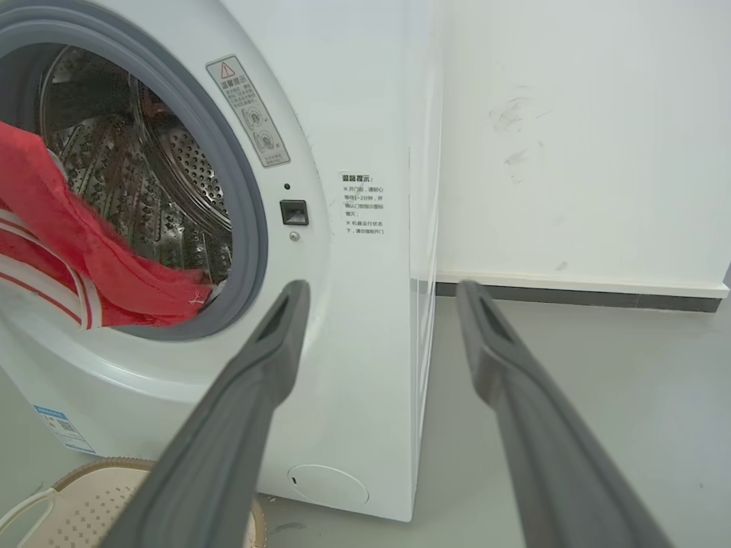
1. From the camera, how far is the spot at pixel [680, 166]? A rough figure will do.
73cm
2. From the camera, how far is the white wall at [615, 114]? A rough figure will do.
71cm
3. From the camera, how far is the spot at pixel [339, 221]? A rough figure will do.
29cm
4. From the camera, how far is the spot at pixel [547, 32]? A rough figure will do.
67cm
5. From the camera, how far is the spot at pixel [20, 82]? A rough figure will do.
37cm
